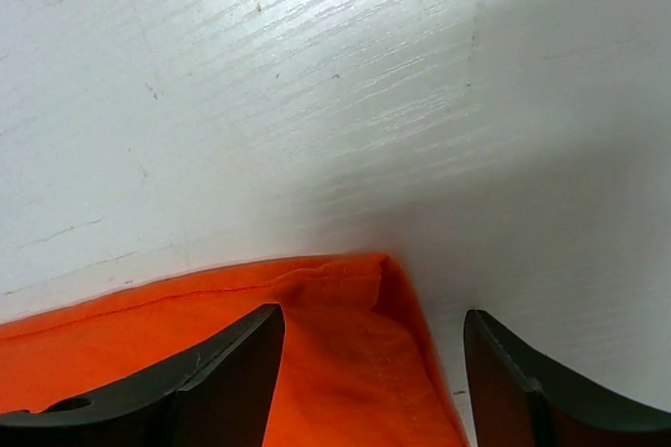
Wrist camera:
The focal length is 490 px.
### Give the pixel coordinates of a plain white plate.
I can't answer that: there isn't a plain white plate in the photo.

